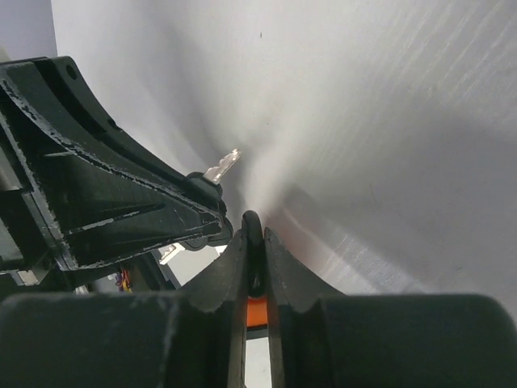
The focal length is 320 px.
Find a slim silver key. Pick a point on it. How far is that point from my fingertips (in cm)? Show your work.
Where the fingertips would meet: at (256, 235), depth: about 14.9 cm
Slim silver key: at (214, 174), depth: about 18.0 cm
Forward = object depth - fingertip depth = 18.0 - 14.9 = 3.1 cm
Right of the fingertips: about -2.4 cm
Down from the fingertips: about -3.1 cm
Total distance = sqrt(forward^2 + right^2 + down^2) = sqrt(3.1^2 + (-2.4)^2 + (-3.1)^2) = 5.0 cm
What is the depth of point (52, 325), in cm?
3.2
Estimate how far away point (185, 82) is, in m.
0.205
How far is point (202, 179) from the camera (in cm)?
17.3
